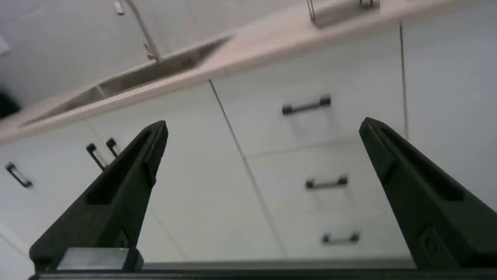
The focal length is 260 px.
The drawers at (306, 106), length end to end, in cm? A rough figure will do. Number only. -> 36
